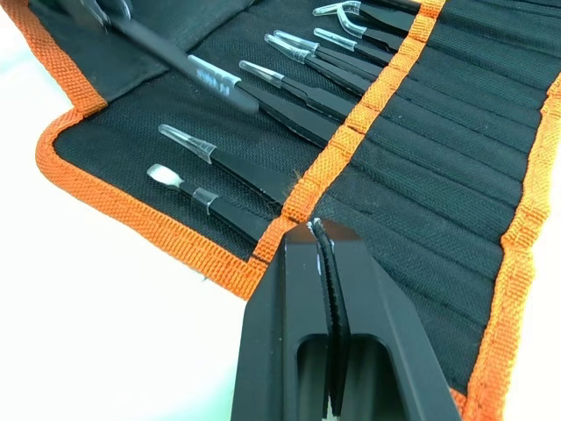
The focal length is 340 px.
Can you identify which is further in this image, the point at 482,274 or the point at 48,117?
the point at 48,117

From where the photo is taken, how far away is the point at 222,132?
134 mm

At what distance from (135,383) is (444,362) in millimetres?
82

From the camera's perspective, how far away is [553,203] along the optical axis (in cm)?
11.7

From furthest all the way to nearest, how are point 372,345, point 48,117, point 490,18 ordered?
1. point 490,18
2. point 48,117
3. point 372,345

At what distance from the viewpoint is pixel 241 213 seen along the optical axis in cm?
11.4

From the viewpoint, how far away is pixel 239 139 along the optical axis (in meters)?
0.133

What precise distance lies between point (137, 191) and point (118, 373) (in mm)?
57

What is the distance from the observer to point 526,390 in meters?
0.087

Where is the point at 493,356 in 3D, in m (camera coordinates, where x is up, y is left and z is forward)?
(-0.040, -0.057, 0.091)

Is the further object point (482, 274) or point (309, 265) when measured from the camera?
point (482, 274)

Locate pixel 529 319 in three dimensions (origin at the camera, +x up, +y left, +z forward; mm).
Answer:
(-32, -72, 97)

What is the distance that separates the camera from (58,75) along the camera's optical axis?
0.420 feet

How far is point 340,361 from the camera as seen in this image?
6.2cm

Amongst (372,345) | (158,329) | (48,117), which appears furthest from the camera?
(48,117)

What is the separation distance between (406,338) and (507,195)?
8.8cm

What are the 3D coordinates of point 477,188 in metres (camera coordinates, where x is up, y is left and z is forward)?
(0.007, -0.069, 0.119)

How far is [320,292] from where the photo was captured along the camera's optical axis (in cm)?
6.5

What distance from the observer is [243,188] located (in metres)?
0.122

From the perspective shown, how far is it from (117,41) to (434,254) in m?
0.148

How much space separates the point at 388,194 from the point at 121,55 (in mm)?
121
